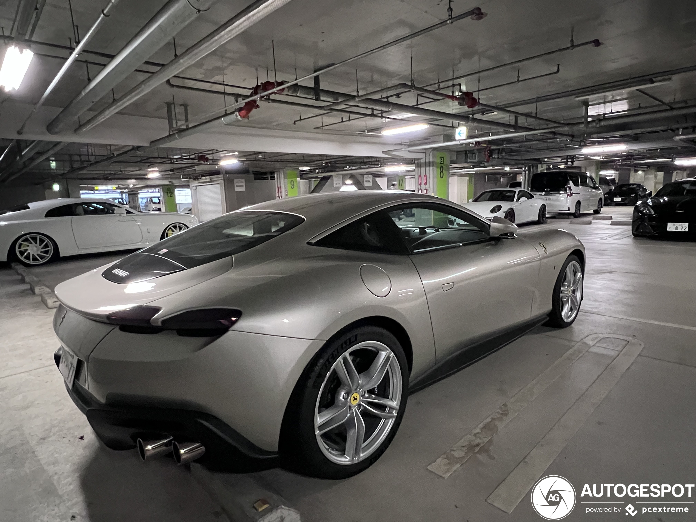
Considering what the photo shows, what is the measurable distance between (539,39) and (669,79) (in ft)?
11.6

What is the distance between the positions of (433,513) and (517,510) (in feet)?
1.13

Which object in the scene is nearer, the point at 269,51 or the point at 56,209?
the point at 269,51

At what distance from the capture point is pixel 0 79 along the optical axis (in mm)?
4121

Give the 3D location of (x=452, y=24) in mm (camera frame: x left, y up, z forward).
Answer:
(-1412, 3191, 5391)

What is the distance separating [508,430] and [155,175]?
26310 millimetres

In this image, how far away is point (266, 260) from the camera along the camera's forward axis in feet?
5.98

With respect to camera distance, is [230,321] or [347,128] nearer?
[230,321]

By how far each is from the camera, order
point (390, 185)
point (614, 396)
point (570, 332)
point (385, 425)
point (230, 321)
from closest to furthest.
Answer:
point (230, 321) < point (385, 425) < point (614, 396) < point (570, 332) < point (390, 185)

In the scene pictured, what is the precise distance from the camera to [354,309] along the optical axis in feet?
5.80

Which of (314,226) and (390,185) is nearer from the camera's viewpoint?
(314,226)

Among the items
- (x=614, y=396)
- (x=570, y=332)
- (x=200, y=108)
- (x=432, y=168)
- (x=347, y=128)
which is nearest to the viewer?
(x=614, y=396)

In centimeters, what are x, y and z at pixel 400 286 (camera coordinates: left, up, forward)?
(-26, -13, 202)

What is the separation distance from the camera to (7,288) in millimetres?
6188

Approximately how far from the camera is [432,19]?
5.17 m

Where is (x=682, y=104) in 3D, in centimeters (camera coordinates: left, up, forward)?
(-960, 448, 1146)

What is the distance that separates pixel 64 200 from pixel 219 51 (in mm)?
5314

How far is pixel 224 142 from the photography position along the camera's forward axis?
41.5 feet

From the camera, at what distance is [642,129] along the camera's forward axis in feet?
42.0

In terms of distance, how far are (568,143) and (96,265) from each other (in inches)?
671

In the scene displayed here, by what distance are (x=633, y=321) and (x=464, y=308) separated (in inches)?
98.9

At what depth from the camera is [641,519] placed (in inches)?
63.6

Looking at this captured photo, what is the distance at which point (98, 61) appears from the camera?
6105mm
